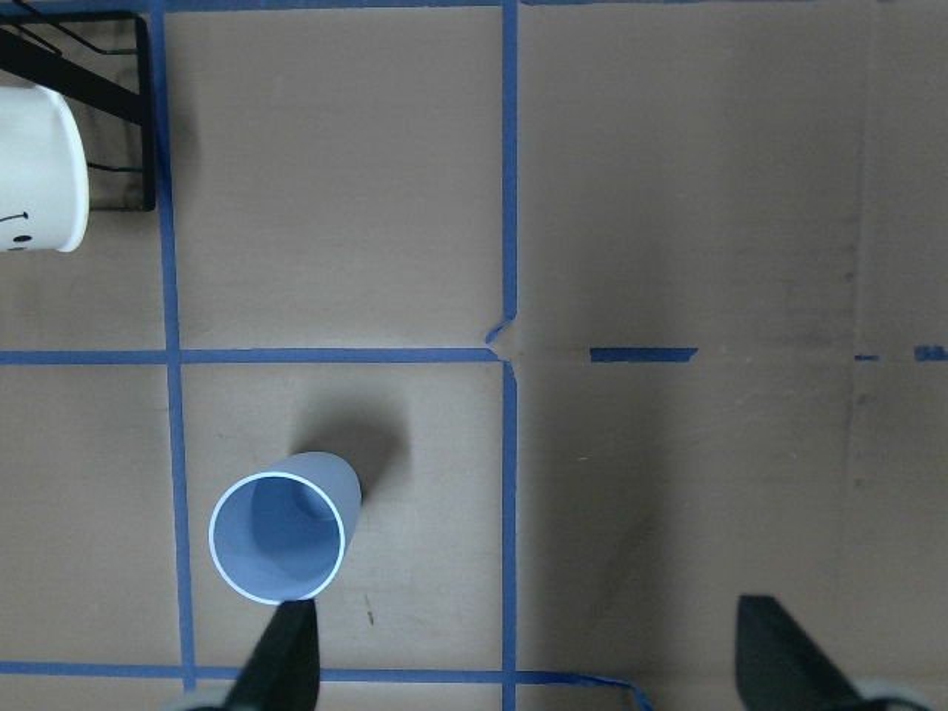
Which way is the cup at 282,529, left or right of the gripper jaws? left
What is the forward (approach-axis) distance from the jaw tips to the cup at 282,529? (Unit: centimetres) 30.0
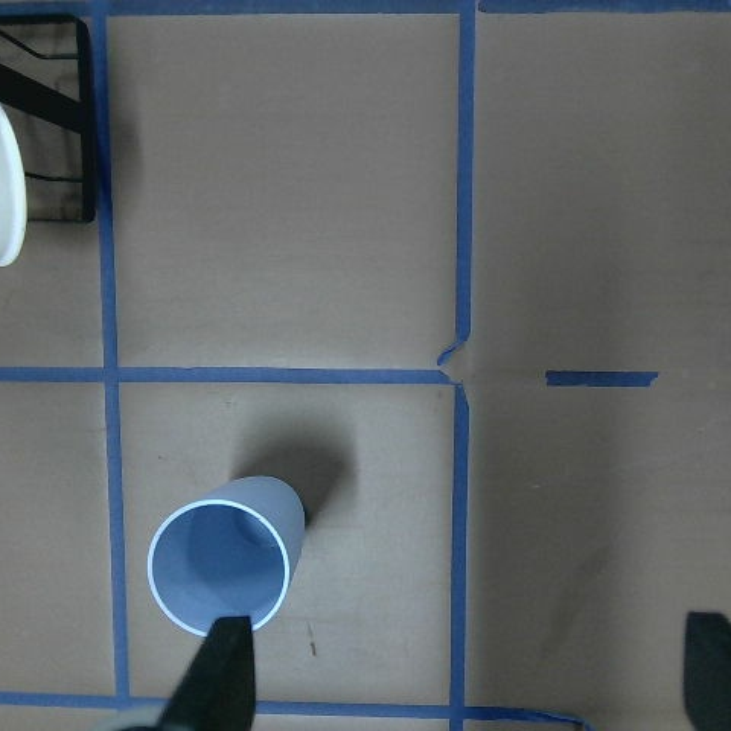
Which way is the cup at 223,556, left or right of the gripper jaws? left
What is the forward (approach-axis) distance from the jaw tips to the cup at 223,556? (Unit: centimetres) 29.3
